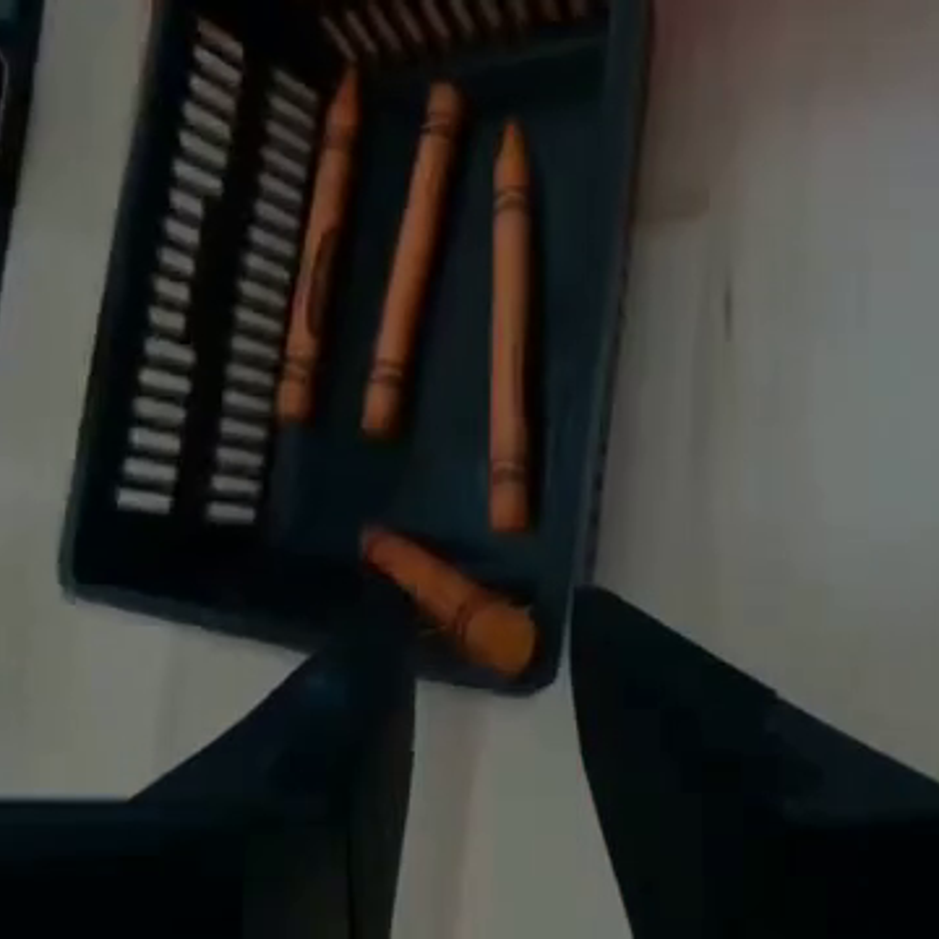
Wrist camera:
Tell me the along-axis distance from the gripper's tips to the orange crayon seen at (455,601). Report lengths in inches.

1.4 in

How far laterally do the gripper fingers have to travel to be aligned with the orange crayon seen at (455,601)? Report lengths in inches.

0.2 in to the left

